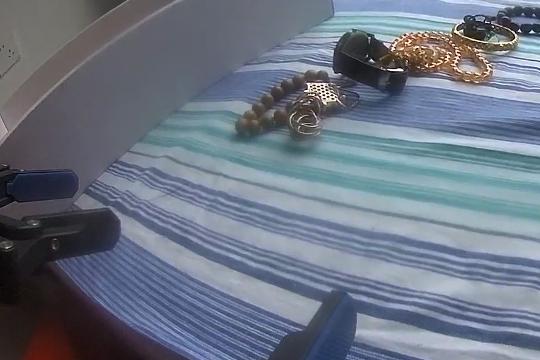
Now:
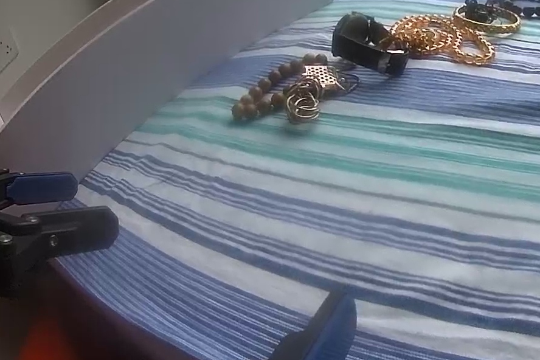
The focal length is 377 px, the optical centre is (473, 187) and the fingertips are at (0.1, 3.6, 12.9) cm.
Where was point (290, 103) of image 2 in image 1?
[292, 120]
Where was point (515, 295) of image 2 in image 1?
[510, 310]
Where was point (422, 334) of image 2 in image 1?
[421, 347]
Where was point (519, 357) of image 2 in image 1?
out of view
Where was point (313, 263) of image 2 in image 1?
[317, 278]
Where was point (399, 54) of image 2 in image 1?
[399, 72]
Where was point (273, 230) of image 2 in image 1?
[278, 245]
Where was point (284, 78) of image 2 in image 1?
[286, 94]
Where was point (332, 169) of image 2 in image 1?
[334, 186]
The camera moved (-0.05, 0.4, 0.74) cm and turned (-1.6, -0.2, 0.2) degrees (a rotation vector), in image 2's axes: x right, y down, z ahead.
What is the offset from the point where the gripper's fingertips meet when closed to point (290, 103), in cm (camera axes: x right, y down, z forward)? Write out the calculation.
Same point in image 1: (292, 120)
Lens distortion: too large to triangulate
Depth by eye ≈ 23.5 cm
Right of the camera ≈ -12.7 cm
Down from the camera ≈ -5.8 cm
From the fingertips = (right, down, depth) - fingertips = (-12.7, -5.8, 23.5) - (0.1, 3.6, 12.9) = (-12.8, -9.4, 10.6) cm
If I closed now, would that point be between the fingertips? no
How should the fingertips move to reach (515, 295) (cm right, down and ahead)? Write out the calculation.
Same point in image 1: (510, 310)
Lens distortion: small
Corrected for the turn = (510, 310) rotated by (1.6, 0.2, -0.2) degrees = (511, 298)
Shift in x = 511 - 515 = -4 px, too small to triangulate
Depth by eye ≈ 15.6 cm
Right of the camera ≈ 1.8 cm
Down from the camera ≈ 4.7 cm
From the fingertips = (right, down, depth) - fingertips = (1.8, 4.7, 15.6) - (0.1, 3.6, 12.9) = (1.7, 1.1, 2.7) cm
If I closed now, would that point be between the fingertips? no
